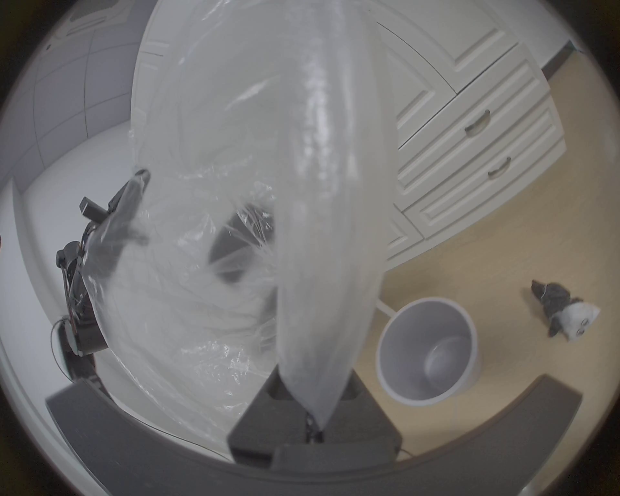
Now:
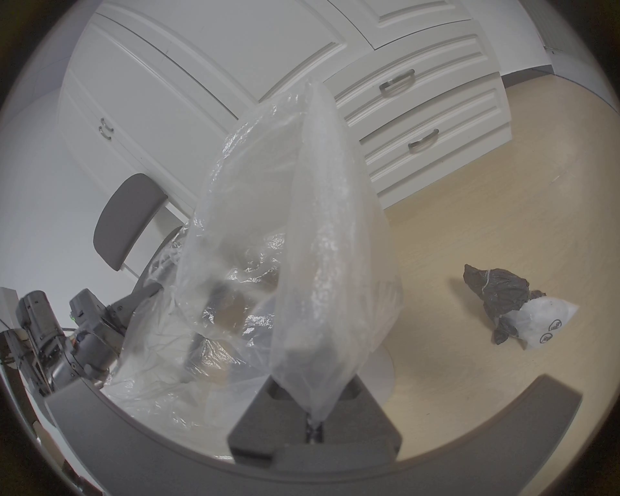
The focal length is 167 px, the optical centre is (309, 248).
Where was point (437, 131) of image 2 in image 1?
[509, 158]
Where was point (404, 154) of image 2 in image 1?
[484, 181]
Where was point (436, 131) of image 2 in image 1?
[508, 159]
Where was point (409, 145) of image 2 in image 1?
[488, 174]
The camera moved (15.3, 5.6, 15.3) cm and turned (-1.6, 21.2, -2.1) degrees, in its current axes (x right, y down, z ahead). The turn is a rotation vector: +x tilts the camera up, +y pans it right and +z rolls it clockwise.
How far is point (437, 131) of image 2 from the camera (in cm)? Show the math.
Same point in image 1: (509, 158)
Lens distortion: too large to triangulate
Estimated depth ≈ 35.2 cm
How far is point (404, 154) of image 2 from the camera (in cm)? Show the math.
Same point in image 1: (484, 181)
Lens distortion: too large to triangulate
Estimated depth ≈ 42.7 cm
